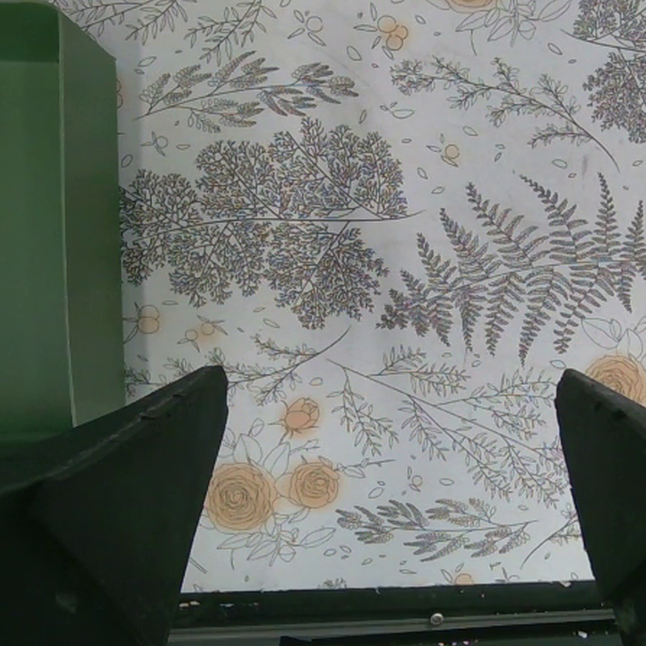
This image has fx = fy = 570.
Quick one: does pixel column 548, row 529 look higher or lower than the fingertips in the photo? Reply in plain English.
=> Pixel column 548, row 529 is lower in the photo.
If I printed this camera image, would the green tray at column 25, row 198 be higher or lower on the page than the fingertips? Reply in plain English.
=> The green tray at column 25, row 198 is higher in the camera image.
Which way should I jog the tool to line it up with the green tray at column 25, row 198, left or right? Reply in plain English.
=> Pretty sure it's left.
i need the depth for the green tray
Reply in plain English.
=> Approximately 278 mm.
